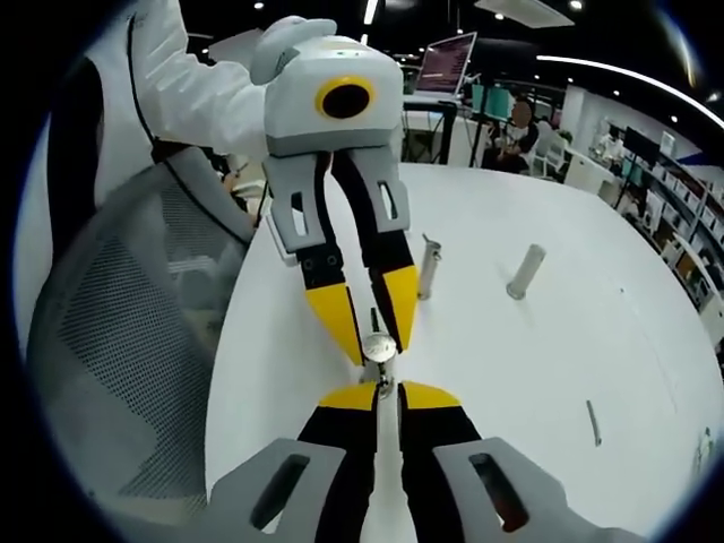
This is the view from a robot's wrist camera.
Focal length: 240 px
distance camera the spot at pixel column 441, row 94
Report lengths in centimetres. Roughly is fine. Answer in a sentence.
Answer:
Along the camera's viewing axis, the spot at pixel column 441, row 94 is 54 centimetres out.
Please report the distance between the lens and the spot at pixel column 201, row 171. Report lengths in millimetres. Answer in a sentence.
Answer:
Looking through the camera, the spot at pixel column 201, row 171 is about 229 millimetres away.
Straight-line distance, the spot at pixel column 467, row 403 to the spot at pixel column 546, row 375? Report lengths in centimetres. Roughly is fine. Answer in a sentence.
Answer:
The spot at pixel column 467, row 403 and the spot at pixel column 546, row 375 sit about 9 centimetres from each other.
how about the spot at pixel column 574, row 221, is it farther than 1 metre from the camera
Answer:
No
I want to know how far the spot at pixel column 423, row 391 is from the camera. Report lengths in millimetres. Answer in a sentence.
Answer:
The estimated depth of the spot at pixel column 423, row 391 from the camera is 98 millimetres.
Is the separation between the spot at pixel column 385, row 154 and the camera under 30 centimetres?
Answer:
Yes
